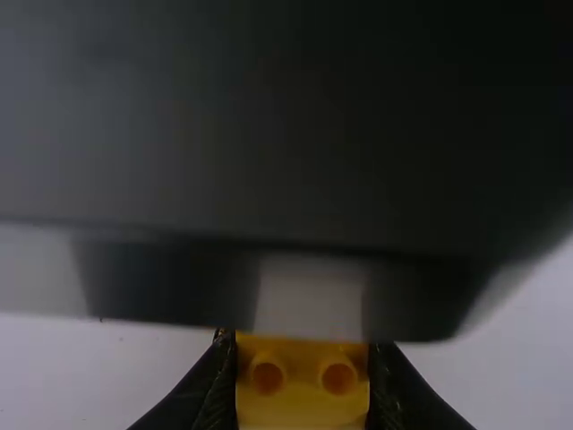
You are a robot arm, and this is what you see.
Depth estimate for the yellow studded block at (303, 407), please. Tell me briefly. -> Approximately 8.3 centimeters.
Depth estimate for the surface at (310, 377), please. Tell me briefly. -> Approximately 8.1 centimeters.
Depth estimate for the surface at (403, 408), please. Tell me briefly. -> Approximately 5.8 centimeters.
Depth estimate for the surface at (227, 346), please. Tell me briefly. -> Approximately 7.9 centimeters.
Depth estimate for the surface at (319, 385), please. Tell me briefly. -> Approximately 8.1 centimeters.
